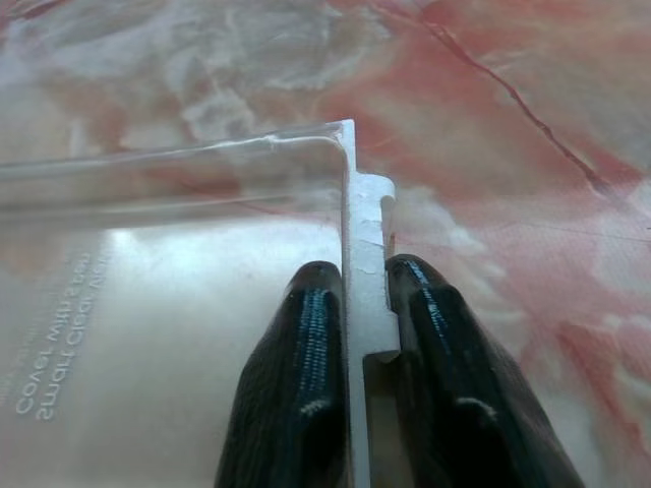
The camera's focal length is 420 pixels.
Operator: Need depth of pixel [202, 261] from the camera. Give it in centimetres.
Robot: about 12.7 cm
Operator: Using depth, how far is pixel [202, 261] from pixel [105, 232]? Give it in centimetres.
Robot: about 4.3 cm
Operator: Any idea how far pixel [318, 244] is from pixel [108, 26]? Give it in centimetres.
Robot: about 19.5 cm
